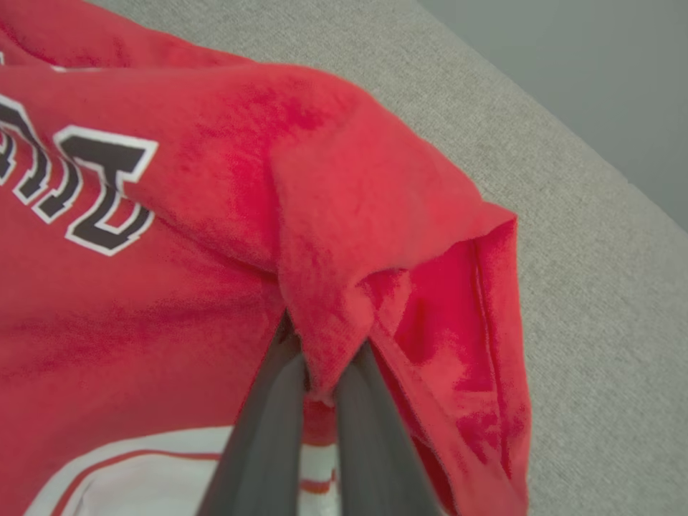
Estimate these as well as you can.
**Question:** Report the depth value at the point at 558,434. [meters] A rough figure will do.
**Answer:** 0.18 meters

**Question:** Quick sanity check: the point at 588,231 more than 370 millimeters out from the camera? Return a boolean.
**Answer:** false

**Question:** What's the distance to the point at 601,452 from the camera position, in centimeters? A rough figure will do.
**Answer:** 18 centimeters

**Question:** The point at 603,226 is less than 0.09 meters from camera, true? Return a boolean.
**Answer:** false

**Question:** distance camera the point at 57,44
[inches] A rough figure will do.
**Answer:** 6 inches

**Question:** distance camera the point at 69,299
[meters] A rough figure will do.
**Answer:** 0.11 meters

